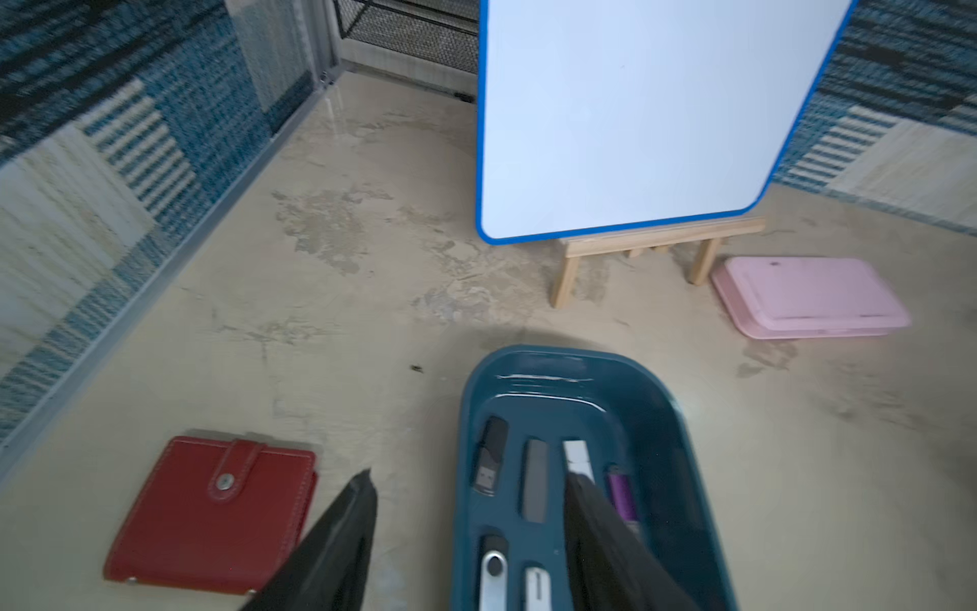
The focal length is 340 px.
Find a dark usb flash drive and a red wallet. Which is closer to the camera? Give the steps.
Dark usb flash drive: pixel (496, 427), depth ≈ 28.7 cm
Red wallet: pixel (211, 529), depth ≈ 21.8 cm
Comparison: 21.8 < 28.7
Closer to the camera: red wallet
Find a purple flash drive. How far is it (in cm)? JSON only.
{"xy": [622, 491], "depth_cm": 27.4}
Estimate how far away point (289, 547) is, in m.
0.222
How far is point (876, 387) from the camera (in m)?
0.374
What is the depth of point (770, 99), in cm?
30.1
